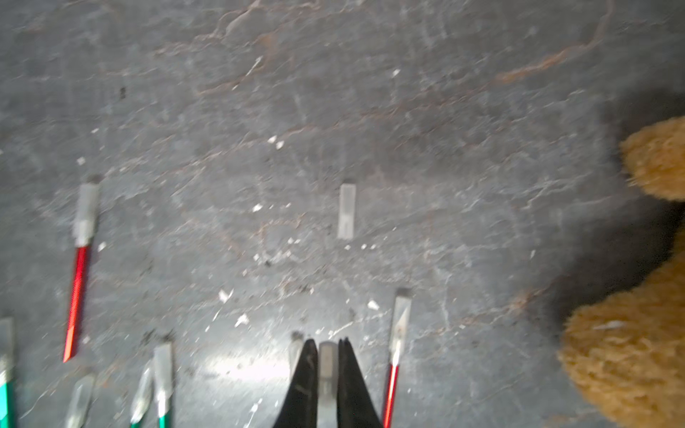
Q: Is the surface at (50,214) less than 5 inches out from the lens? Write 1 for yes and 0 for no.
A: 0
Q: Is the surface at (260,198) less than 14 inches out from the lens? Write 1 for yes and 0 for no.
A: 1
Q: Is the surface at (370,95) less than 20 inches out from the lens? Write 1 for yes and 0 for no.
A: 1
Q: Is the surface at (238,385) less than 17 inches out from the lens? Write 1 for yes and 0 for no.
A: 1
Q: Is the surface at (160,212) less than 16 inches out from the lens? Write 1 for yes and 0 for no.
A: 1
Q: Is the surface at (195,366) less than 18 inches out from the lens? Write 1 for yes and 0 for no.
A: 1
